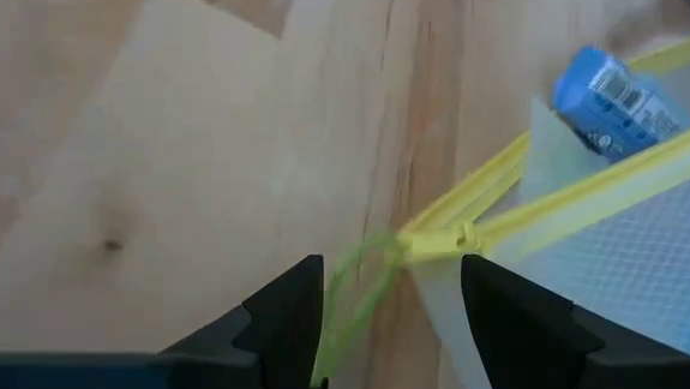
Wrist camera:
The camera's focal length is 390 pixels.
### Can you see whether the point at x=533, y=34 or the point at x=455, y=273 is farther from the camera?
point at x=533, y=34

### Which would the camera see as farther away: the point at x=265, y=273 or the point at x=339, y=71?
point at x=339, y=71

### Which is closer to the camera if you compare the point at x=498, y=263 and the point at x=429, y=317?
point at x=498, y=263

### Estimate how far from the lens the point at x=125, y=334 is. [centimetres] Roughly is fine. Number only.
10

